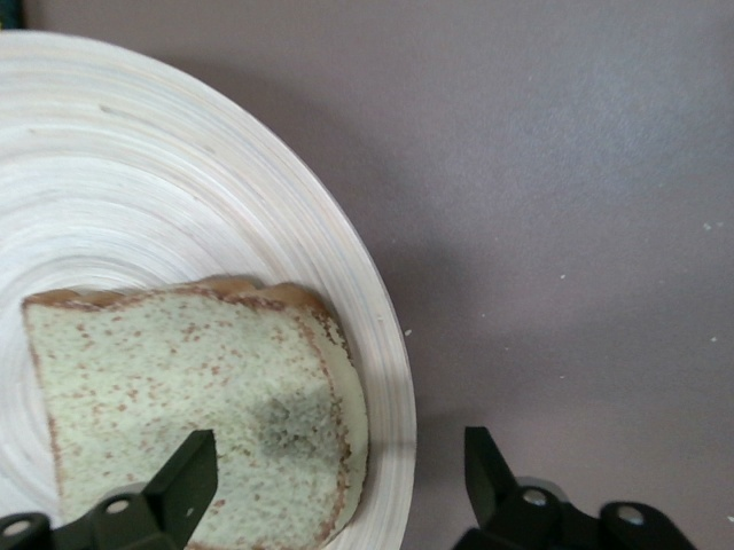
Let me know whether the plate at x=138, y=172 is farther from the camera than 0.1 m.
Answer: Yes
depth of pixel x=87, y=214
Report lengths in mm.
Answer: ~188 mm
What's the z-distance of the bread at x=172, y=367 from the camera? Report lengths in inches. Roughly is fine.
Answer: ~7 in
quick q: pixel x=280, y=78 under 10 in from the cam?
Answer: Yes
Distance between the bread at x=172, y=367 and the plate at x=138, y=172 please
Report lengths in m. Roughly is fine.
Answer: ~0.08 m
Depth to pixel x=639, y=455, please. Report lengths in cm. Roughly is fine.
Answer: ~19 cm
